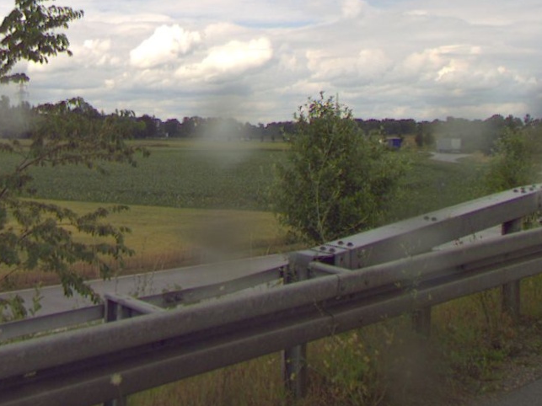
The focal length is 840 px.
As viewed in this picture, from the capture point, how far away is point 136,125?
11.8 metres

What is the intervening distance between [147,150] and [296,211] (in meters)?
8.99

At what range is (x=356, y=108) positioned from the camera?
21.6m

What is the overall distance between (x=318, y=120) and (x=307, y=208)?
6.89 feet

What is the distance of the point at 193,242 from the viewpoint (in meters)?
36.7

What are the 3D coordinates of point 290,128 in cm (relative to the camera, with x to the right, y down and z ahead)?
(46, -184, 2230)

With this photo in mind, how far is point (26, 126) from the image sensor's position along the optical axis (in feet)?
37.6

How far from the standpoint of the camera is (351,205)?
20.7 m

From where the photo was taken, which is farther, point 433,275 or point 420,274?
point 420,274

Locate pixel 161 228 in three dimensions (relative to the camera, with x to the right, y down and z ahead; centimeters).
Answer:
(-502, 120, 3923)

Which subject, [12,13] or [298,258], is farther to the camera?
[298,258]

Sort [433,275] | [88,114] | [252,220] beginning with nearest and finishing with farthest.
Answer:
[88,114]
[433,275]
[252,220]

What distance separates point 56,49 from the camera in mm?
13357

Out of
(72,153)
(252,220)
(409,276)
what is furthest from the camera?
(252,220)

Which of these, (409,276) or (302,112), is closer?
(302,112)

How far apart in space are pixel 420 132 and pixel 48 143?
13.2 metres

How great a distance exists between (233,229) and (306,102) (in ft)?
65.3

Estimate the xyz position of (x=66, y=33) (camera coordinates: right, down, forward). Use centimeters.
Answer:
(-283, -228, 1147)

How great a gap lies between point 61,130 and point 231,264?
22.5 metres

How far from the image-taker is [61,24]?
1321 cm

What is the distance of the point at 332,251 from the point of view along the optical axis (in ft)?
72.8

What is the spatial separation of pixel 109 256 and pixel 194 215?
14.5 metres

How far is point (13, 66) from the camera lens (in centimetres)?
1378
